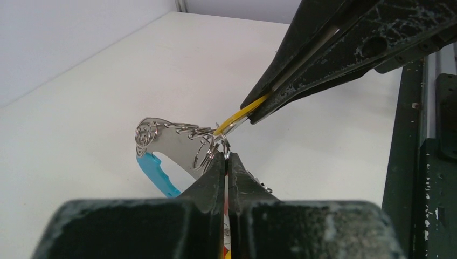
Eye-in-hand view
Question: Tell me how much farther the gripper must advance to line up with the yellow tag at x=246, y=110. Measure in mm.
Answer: 12

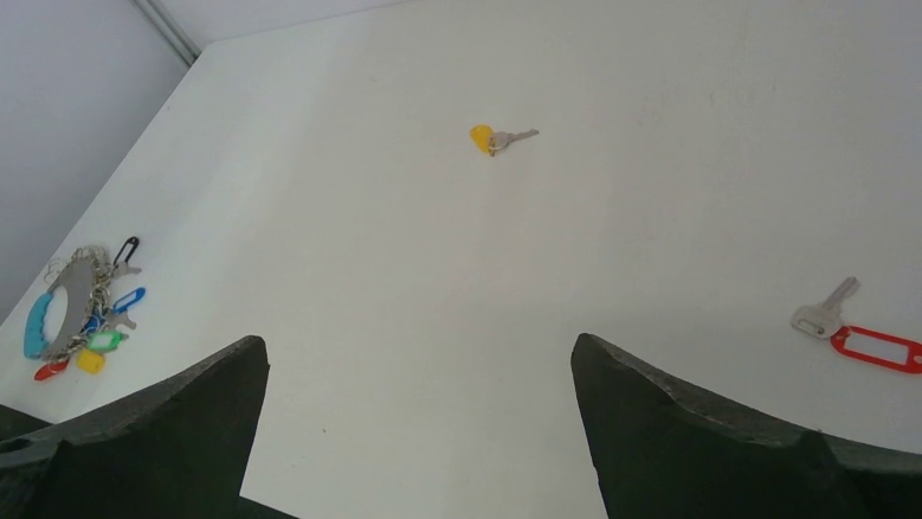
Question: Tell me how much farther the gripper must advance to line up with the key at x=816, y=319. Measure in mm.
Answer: 107

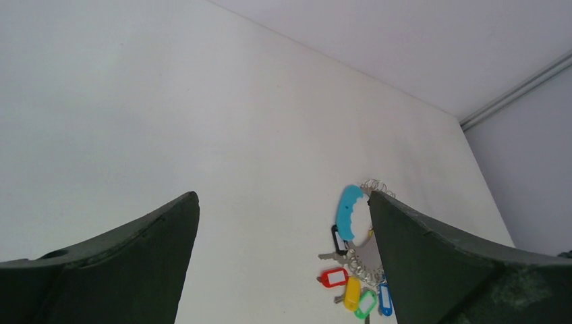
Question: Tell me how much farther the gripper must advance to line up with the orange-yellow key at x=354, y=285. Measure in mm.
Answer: 52

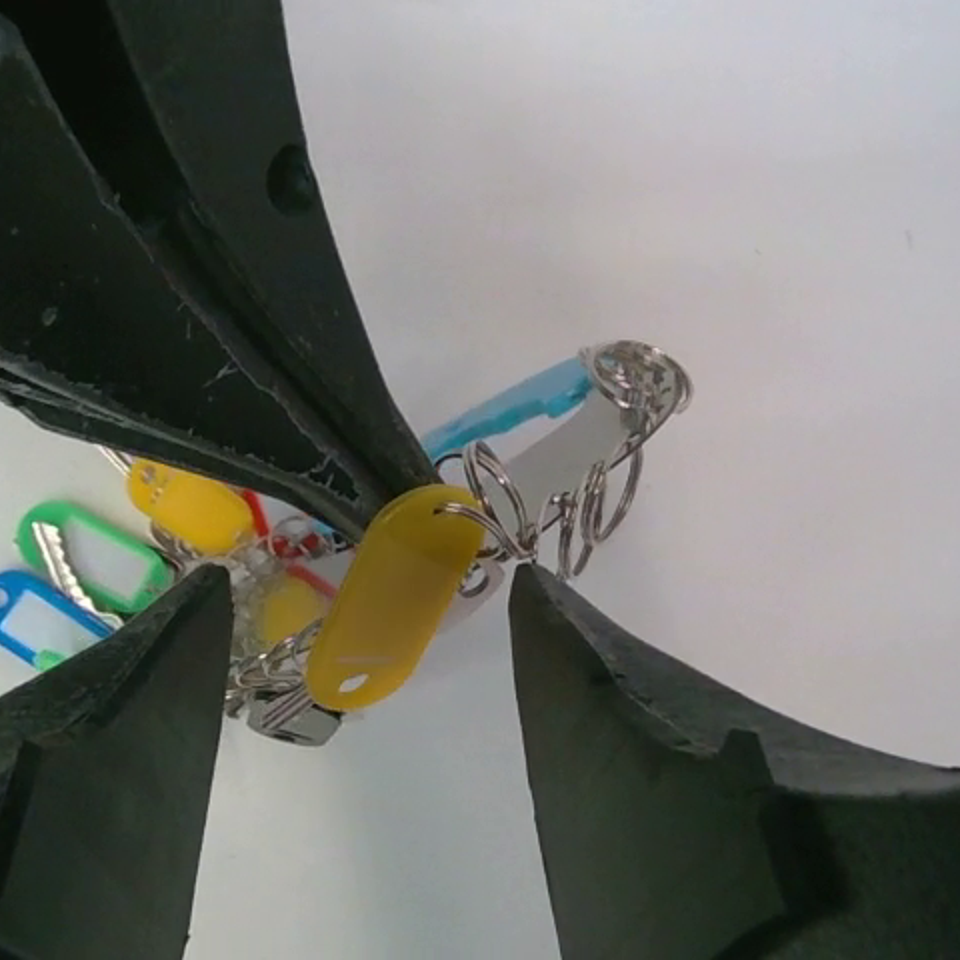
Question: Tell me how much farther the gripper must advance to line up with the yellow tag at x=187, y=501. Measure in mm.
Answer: 91

